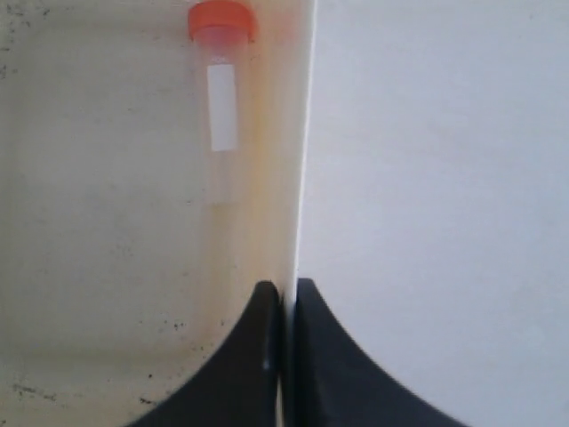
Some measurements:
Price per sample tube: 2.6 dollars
**What's the range from the camera to the spot at (296, 177)? Reply in plain English.**
The z-distance from the camera to the spot at (296, 177) is 25.7 centimetres.

**please estimate depth for the orange-capped tube at (221, 99)
Reply in plain English.**
The camera's distance to the orange-capped tube at (221, 99) comes out to 25.3 centimetres.

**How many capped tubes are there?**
There is one capped tube.

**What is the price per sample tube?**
The price is 2.6 dollars per sample tube.

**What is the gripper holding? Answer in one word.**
Nothing

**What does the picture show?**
A dark gripper points over the rim of a pale, speckled container with a clear, orange-capped tube inside, next to a plain whitish surface.

